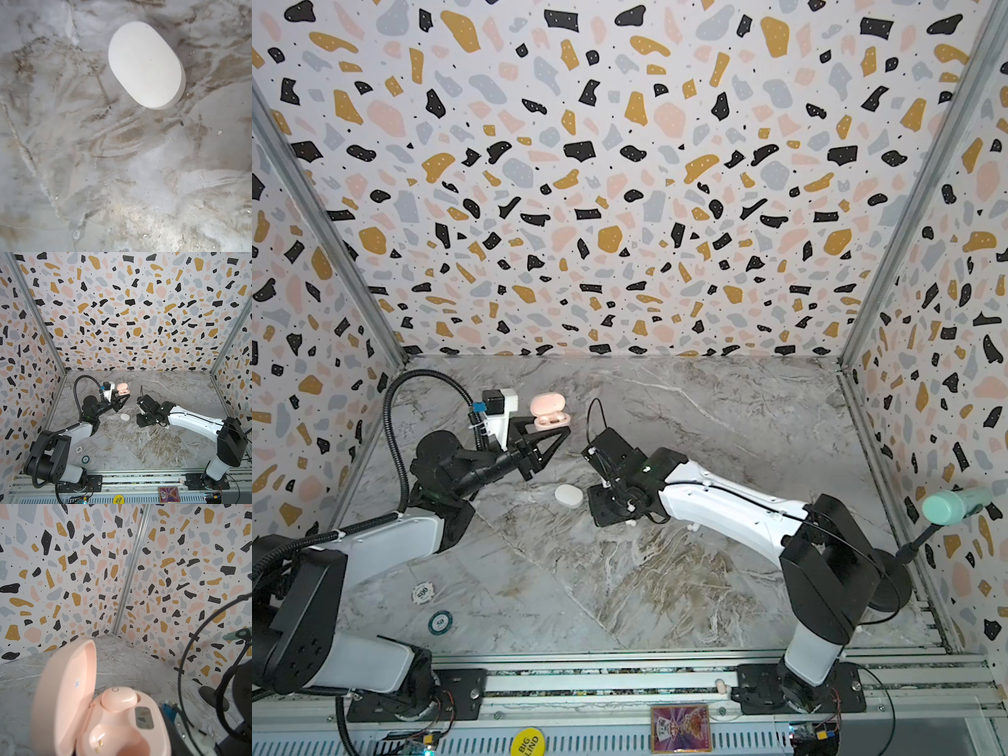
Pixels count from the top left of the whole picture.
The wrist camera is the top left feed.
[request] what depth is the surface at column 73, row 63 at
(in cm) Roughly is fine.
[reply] Approx. 21 cm.
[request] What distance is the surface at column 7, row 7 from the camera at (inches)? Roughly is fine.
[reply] Approx. 10 in.
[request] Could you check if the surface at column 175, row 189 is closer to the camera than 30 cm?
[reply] Yes.
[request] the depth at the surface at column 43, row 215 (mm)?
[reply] Approx. 225 mm.
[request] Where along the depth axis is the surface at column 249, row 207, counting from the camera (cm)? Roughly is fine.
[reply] Approx. 15 cm.
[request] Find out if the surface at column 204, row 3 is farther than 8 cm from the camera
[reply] Yes.
